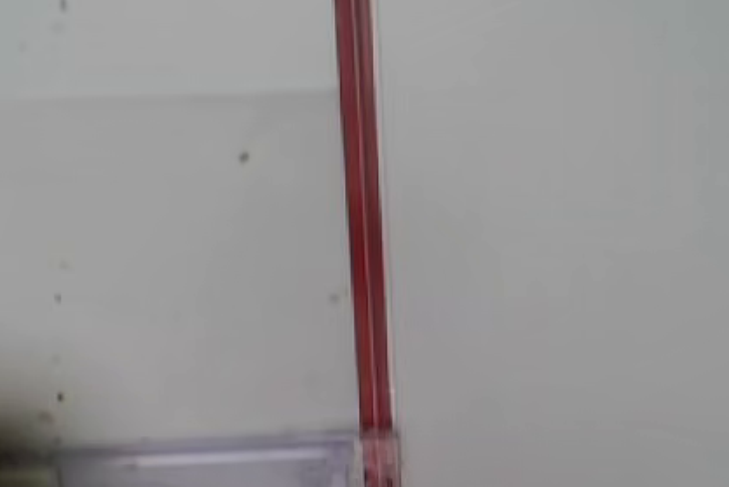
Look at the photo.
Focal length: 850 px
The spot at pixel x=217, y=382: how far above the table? It's 0.000m up.
